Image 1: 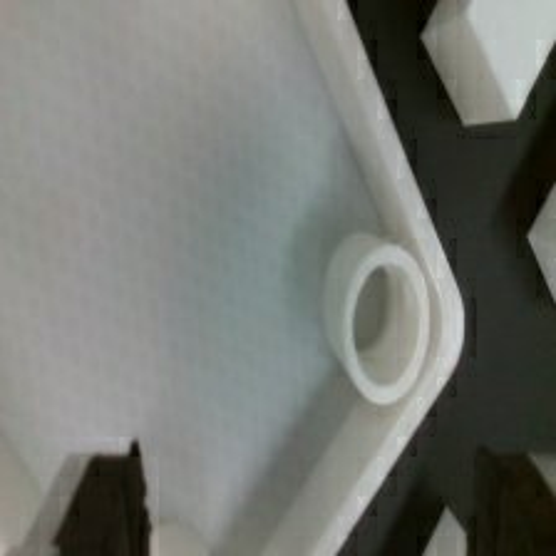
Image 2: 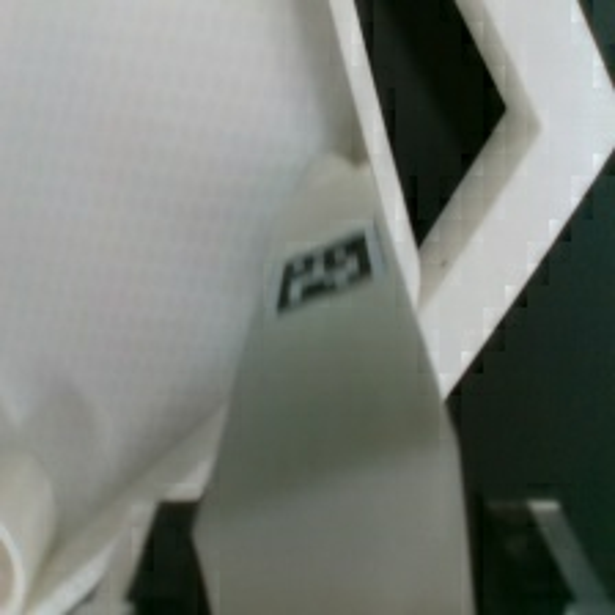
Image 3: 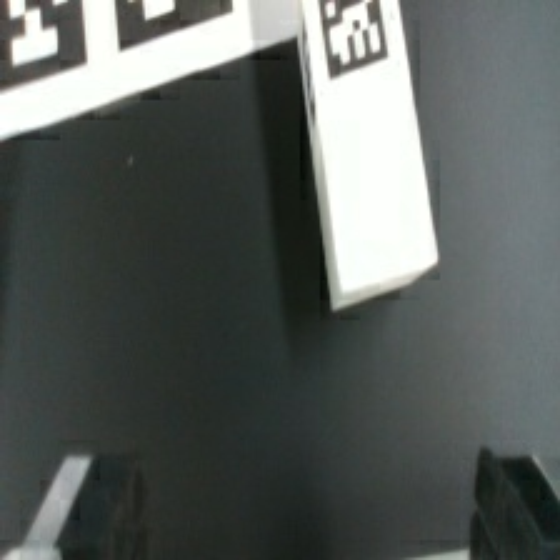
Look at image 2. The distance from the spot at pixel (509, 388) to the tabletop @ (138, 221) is 6 inches.
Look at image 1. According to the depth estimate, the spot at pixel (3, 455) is 6 inches from the camera.
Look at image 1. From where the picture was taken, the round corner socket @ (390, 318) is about 6 inches away.
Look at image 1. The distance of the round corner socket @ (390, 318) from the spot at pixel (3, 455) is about 6 inches.
